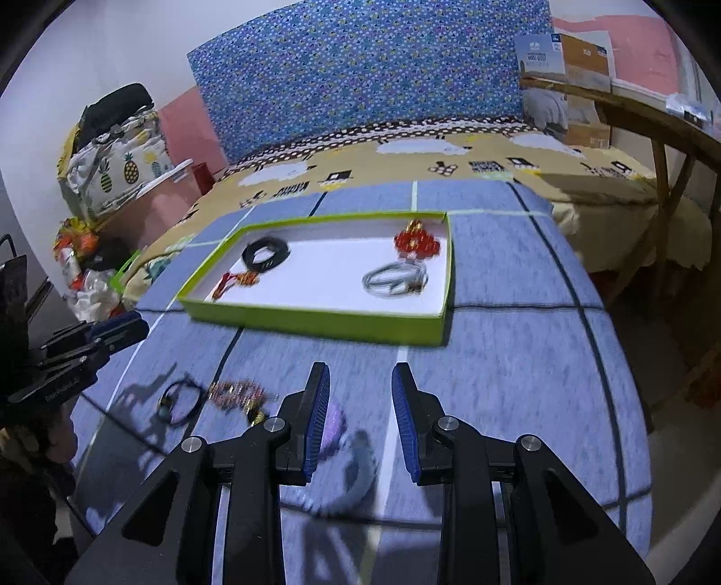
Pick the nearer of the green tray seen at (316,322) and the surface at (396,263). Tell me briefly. Looks like the green tray seen at (316,322).
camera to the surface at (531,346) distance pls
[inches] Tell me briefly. Maybe 6.9 in.
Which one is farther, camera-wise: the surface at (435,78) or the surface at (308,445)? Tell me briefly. The surface at (435,78) is further away.
